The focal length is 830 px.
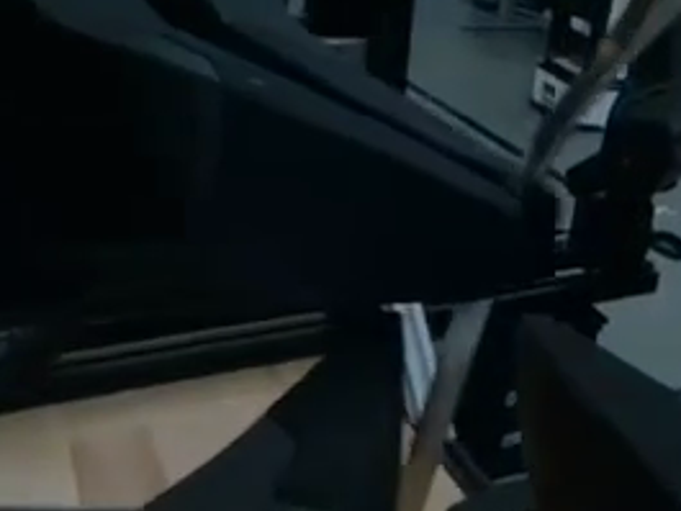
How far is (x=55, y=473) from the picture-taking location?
18.40 inches

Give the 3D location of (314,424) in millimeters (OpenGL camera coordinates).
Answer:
(-2, -15, -74)

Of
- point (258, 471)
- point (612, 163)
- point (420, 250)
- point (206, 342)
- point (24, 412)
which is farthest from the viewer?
point (612, 163)

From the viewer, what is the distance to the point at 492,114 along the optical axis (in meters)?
3.691

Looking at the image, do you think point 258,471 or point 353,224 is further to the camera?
point 353,224

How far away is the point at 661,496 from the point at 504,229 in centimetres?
3.2

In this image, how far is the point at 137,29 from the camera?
97 mm

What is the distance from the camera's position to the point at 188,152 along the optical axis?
0.308 feet

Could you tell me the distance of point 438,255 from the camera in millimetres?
90

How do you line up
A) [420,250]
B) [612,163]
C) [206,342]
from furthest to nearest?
[612,163], [206,342], [420,250]

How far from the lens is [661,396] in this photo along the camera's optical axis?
78 mm

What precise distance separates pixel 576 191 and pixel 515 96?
3.427 meters

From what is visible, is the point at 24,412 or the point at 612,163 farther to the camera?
the point at 612,163

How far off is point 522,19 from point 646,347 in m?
3.198

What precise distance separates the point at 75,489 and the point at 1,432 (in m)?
0.069

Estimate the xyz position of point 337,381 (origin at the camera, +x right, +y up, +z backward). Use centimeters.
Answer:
(0.0, -1.2, -8.3)

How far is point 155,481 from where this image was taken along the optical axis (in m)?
0.465

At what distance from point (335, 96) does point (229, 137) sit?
1.7cm

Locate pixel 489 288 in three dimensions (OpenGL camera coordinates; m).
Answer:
(0.016, -0.004, -0.089)

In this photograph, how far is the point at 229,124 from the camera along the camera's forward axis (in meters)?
0.091

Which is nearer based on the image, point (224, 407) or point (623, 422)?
point (623, 422)

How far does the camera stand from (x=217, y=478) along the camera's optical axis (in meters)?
0.065

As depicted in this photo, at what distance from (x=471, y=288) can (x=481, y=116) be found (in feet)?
12.010
